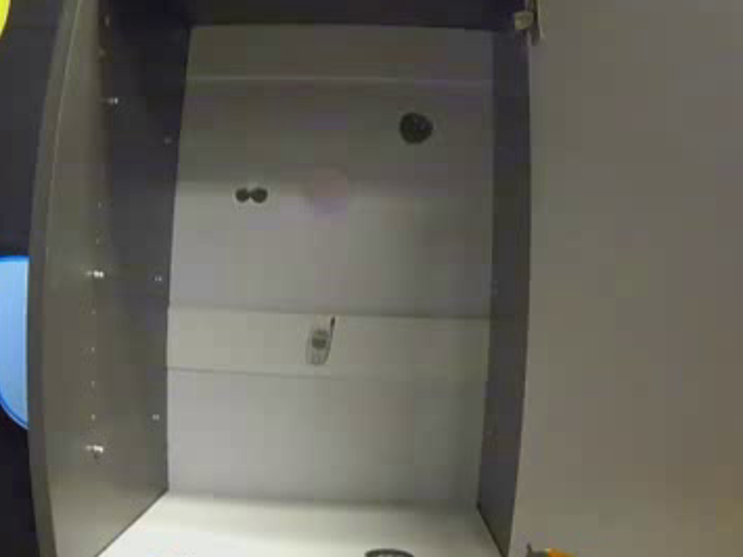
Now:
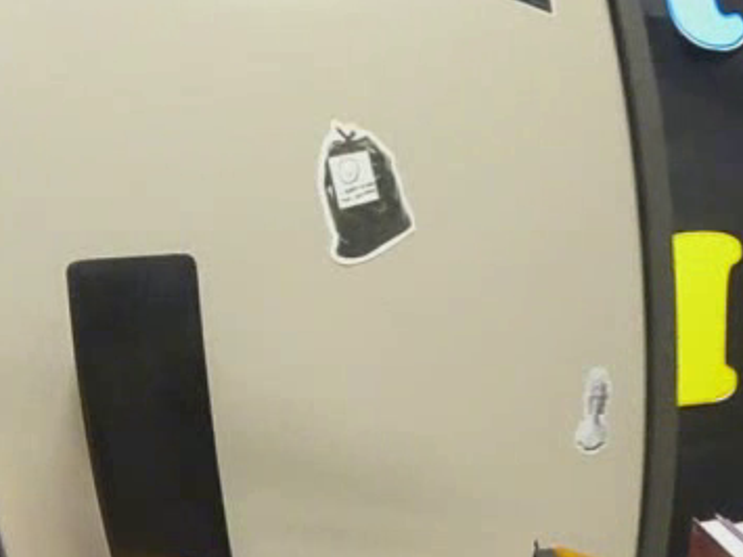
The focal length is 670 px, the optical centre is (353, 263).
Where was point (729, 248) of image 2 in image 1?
hidden
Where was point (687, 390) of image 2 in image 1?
hidden
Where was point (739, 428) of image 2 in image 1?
hidden
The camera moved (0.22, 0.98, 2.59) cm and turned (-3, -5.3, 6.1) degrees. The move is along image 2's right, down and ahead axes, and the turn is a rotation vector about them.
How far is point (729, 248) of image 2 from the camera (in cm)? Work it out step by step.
In image 1: hidden, so can't triangulate
Depth ≈ 89.3 cm
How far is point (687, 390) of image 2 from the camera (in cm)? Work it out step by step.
In image 1: hidden, so can't triangulate
Depth ≈ 89.8 cm
